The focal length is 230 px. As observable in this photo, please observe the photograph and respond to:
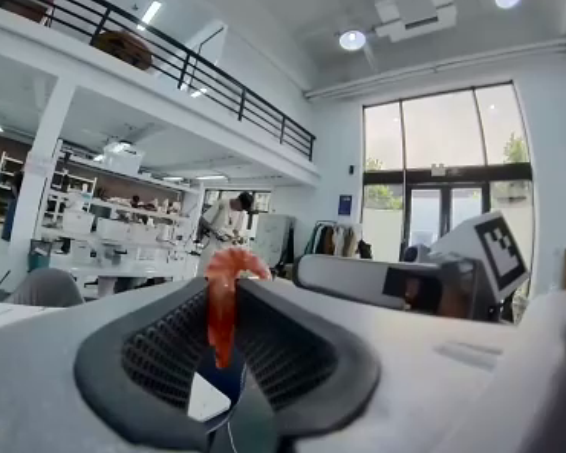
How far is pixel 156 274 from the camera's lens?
9.305ft

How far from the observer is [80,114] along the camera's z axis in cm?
252.2

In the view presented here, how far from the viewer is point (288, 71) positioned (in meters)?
4.607

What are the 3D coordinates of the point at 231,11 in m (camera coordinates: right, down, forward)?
(-0.765, -4.053, 3.114)

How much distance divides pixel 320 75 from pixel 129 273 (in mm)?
6239

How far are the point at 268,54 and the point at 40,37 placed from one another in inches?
166.56

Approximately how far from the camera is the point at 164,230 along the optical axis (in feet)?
9.671

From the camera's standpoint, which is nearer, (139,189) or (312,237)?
(312,237)

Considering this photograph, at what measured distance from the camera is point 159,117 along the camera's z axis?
2.324 metres

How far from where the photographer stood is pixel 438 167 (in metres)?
4.504

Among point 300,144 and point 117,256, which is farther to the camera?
point 300,144

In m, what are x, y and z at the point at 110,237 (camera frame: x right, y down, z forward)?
(-1.883, 0.222, 2.163)

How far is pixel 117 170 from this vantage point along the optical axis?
2.115 metres

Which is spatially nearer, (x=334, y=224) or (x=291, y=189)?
(x=334, y=224)

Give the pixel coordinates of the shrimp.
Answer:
[221, 308]

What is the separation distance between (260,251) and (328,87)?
4.320 meters

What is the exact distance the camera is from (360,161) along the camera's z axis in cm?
517.2

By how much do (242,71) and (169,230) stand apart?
330.6cm
